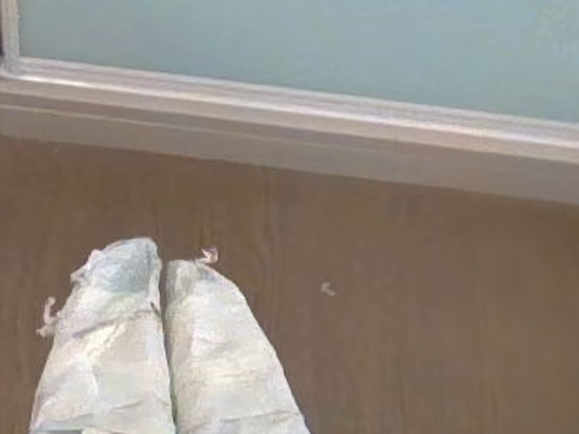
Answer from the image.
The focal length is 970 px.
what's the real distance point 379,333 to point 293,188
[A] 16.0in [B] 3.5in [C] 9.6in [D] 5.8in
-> D
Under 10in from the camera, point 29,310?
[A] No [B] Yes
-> A
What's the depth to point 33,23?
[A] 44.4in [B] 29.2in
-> B
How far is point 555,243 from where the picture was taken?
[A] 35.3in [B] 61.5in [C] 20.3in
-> A
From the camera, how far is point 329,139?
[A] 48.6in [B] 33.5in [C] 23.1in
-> B
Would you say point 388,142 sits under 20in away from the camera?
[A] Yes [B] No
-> B
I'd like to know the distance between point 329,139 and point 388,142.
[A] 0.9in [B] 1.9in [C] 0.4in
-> B
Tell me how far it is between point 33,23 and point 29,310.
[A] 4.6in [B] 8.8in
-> B
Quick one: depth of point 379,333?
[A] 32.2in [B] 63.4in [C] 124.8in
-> A
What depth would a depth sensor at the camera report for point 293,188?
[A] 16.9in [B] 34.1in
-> B
